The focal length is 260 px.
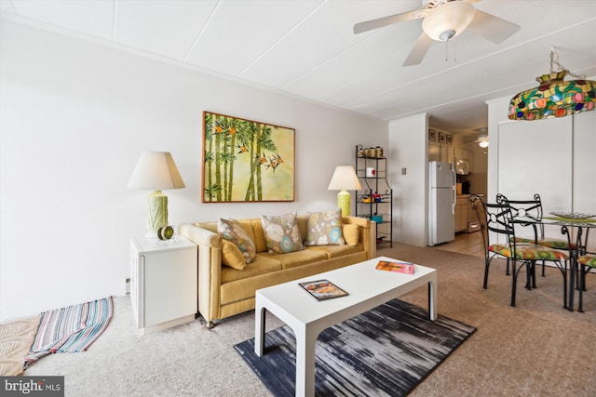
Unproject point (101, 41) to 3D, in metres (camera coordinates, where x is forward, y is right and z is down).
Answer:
(2.37, -1.79, -1.44)

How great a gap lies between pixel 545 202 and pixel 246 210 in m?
4.15

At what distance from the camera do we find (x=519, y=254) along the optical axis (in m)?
2.38

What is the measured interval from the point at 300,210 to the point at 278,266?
5.41ft

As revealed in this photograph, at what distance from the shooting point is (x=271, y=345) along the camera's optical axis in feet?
5.78

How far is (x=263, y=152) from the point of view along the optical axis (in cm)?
344

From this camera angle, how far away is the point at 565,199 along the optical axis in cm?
346

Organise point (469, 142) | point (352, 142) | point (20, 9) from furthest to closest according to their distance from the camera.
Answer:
point (469, 142), point (352, 142), point (20, 9)

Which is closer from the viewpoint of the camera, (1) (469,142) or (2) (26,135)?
(2) (26,135)

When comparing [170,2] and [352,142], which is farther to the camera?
[352,142]

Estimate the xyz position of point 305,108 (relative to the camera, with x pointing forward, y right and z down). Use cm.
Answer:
(392, 12, -137)

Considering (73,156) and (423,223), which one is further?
(423,223)

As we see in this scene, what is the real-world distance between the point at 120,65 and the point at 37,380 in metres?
2.54

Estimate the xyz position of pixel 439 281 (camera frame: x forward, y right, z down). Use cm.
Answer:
(299, 163, 96)

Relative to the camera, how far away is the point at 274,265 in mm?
2312

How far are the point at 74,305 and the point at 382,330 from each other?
105 inches

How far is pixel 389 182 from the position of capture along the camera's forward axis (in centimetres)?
530

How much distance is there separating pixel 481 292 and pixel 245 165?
2.96m

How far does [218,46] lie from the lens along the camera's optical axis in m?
2.46

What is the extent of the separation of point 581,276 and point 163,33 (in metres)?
4.23

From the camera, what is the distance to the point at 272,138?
11.6 feet

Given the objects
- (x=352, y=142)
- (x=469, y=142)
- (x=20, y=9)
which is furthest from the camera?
(x=469, y=142)

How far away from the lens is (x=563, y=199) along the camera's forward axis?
11.4ft
